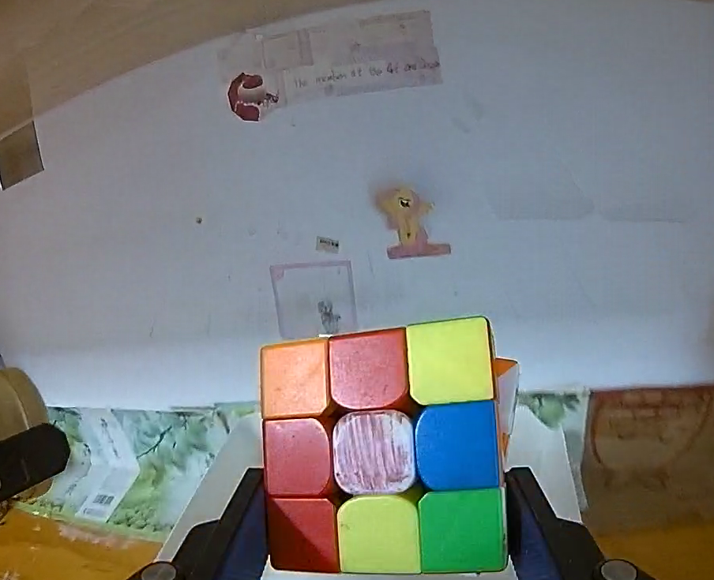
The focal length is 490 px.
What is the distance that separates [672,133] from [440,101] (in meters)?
0.182

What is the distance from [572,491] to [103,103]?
519 mm

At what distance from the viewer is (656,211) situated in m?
0.332

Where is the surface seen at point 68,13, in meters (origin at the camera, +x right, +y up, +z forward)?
(-0.279, 0.276, 0.354)

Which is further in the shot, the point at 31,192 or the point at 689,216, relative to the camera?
the point at 31,192

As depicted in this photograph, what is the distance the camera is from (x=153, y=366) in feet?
1.603

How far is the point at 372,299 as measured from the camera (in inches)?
16.16

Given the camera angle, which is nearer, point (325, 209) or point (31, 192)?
point (325, 209)

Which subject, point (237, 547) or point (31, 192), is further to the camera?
point (31, 192)

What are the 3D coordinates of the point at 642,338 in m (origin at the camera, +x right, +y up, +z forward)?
(0.248, -0.036, 0.372)

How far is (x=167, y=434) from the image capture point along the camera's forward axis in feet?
1.710

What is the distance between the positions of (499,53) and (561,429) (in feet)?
1.075

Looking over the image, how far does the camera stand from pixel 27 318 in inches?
19.97

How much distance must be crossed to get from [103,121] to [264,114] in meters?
0.166

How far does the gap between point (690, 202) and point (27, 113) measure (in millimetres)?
626

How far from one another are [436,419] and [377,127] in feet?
0.992

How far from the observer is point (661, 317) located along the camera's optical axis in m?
0.361

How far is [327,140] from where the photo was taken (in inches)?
14.48

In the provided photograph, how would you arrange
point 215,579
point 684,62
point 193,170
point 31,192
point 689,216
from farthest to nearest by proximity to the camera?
1. point 31,192
2. point 193,170
3. point 689,216
4. point 684,62
5. point 215,579

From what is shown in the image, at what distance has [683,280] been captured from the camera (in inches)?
13.58

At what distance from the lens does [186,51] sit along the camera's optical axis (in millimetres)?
358

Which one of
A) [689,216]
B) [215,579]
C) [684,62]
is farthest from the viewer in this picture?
[689,216]

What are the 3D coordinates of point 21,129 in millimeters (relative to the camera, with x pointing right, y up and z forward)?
(-357, 183, 411)
